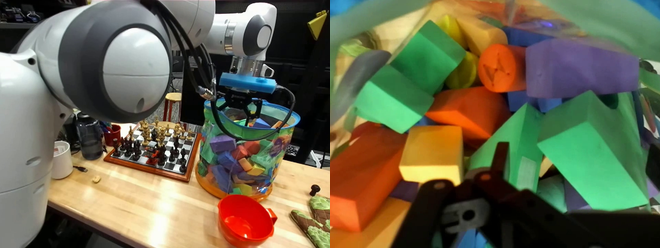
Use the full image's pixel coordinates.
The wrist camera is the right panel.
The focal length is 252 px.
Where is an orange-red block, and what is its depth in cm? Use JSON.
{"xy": [357, 172], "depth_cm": 20.1}
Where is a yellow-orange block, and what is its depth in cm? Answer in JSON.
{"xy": [431, 151], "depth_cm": 19.4}
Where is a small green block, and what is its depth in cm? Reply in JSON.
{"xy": [393, 98], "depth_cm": 17.5}
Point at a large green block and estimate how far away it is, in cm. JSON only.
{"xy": [592, 156], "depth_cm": 15.1}
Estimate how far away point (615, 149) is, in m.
0.15
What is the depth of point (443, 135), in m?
0.20
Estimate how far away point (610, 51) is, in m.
0.17
